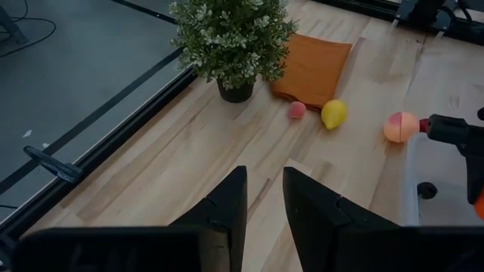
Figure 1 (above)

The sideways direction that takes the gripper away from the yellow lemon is left.
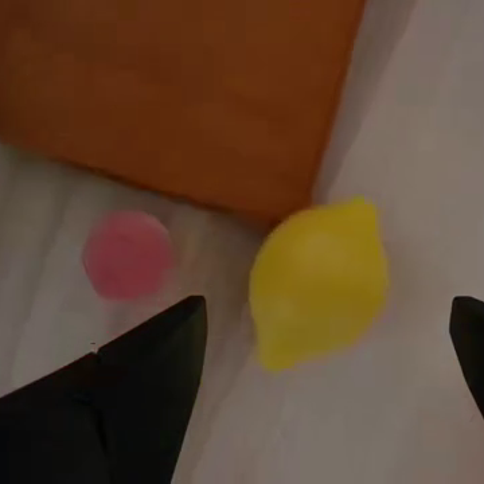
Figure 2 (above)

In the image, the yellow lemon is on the right.
